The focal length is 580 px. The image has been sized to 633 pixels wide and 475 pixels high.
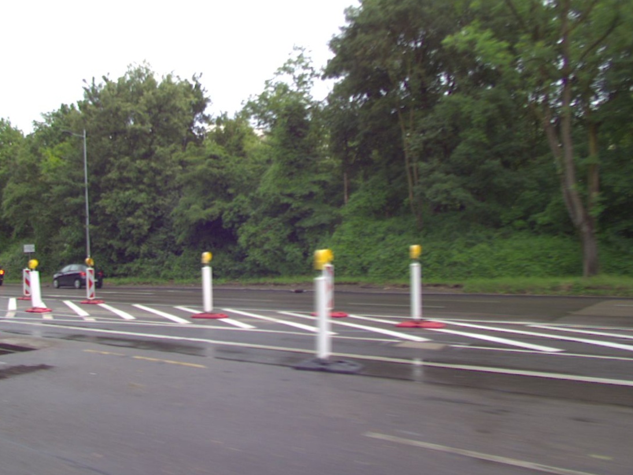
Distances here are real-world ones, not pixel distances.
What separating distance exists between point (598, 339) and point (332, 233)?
21.4m

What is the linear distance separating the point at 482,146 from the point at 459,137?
2.14m

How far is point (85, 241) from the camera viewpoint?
38758mm

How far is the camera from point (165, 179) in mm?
38183

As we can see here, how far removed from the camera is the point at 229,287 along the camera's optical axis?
29848 millimetres

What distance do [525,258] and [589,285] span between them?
2800mm

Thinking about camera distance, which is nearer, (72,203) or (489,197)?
(489,197)

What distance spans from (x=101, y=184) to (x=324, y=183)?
51.9ft

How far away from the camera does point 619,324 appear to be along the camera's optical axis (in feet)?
39.7

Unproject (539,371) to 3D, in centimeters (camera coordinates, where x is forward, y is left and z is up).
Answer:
(767, -269, -163)

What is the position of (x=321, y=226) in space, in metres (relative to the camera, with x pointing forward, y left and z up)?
(30.52, -0.14, 0.54)

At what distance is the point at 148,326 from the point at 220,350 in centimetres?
437

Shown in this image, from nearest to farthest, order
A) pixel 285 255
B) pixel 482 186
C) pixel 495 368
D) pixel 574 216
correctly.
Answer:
pixel 495 368, pixel 574 216, pixel 482 186, pixel 285 255

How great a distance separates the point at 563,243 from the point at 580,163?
9.95 ft

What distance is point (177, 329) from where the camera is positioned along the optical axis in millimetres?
12246

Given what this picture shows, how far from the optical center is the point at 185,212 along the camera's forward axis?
3141cm

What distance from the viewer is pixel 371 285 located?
1015 inches

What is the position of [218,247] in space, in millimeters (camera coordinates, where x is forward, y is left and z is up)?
(34548, 5937, -597)

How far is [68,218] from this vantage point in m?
43.5

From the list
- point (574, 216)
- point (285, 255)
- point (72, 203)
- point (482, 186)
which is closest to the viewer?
point (574, 216)

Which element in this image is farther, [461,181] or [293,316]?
[461,181]

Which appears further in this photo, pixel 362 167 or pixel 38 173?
pixel 38 173

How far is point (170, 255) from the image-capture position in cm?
3455
